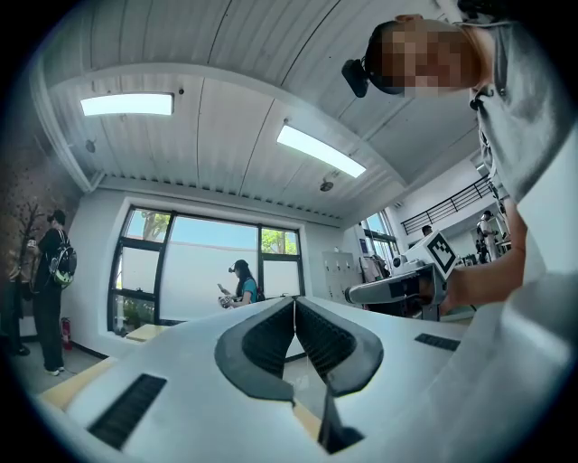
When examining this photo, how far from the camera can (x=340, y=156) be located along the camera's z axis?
4.545 feet

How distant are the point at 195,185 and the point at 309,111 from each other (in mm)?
2082

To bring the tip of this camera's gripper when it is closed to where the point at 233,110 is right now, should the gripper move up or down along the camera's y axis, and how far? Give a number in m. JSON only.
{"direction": "up", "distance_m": 1.315}

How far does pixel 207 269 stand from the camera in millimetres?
2089

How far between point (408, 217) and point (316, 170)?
740.6cm

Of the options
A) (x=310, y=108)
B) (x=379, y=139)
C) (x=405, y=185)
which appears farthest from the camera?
(x=405, y=185)

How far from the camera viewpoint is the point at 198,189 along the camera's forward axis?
81.35 inches

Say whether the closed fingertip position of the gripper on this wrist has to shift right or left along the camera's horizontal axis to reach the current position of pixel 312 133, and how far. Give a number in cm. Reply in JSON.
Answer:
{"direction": "right", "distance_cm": 23.9}

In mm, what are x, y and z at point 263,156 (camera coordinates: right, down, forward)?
(-389, -1014, 1715)

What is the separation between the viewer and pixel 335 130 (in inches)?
48.85

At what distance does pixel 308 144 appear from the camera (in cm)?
122.9

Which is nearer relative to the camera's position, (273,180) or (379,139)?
(379,139)

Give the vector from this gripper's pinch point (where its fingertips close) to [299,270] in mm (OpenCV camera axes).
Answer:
(158, 810, 2767)

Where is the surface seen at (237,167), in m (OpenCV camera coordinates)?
(-0.788, -0.928, 1.824)

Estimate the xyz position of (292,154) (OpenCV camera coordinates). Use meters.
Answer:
(0.006, -1.044, 1.712)

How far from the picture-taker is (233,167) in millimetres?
1810

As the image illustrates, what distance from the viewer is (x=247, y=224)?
8.998ft

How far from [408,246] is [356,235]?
498.8 centimetres

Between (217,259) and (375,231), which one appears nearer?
(217,259)

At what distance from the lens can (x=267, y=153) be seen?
5.463 feet

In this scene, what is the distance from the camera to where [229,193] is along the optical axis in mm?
2329

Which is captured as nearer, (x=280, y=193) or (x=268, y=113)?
(x=268, y=113)

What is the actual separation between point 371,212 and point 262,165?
2.453 m

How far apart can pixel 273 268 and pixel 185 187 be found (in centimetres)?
220.1

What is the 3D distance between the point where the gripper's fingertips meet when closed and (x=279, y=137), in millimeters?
1396

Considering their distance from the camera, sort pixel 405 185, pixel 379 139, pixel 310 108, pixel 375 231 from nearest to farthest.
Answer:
pixel 310 108, pixel 379 139, pixel 405 185, pixel 375 231

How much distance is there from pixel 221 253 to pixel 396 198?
349.9cm
